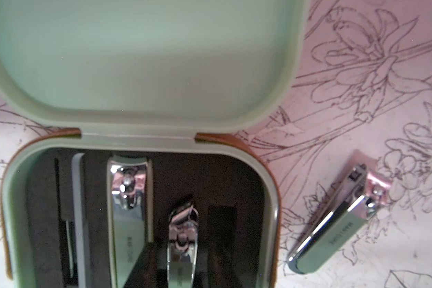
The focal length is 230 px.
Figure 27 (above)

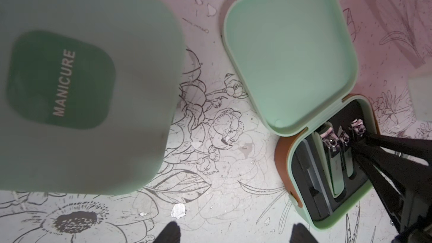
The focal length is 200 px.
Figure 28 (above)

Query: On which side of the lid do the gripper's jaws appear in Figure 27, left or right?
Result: Right
